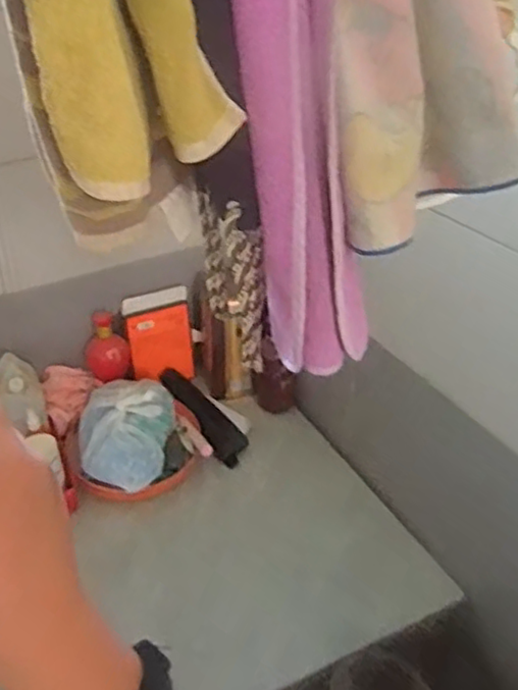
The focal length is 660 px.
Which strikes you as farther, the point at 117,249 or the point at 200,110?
the point at 117,249

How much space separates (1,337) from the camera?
4.841 ft

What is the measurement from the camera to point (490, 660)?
117.2cm

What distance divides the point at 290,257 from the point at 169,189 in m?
0.124

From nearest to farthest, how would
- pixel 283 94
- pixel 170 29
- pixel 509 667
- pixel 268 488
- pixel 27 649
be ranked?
pixel 27 649 < pixel 170 29 < pixel 283 94 < pixel 509 667 < pixel 268 488

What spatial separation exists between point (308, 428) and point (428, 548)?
1.263 ft

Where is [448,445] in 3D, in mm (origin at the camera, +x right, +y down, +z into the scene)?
(319, 163, 1260)

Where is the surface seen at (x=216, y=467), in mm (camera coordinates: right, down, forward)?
(-96, 247, 1447)

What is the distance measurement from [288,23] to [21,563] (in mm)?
341

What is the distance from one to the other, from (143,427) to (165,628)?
0.381m

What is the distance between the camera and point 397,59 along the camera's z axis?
1.477 feet

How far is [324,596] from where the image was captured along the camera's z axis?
4.130 feet

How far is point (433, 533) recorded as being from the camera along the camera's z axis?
4.185 ft

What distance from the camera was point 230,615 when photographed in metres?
1.227

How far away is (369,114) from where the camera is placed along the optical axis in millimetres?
450

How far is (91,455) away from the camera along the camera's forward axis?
53.47 inches

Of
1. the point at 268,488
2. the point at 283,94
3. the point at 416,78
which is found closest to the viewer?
the point at 283,94

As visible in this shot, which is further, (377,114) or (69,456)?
(69,456)

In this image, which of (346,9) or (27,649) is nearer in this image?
(27,649)

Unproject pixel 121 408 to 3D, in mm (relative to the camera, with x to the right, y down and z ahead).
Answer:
(-288, 126, 1380)

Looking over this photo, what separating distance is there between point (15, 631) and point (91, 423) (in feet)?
3.610

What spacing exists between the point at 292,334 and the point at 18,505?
251 millimetres

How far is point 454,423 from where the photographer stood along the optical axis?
125.2 centimetres
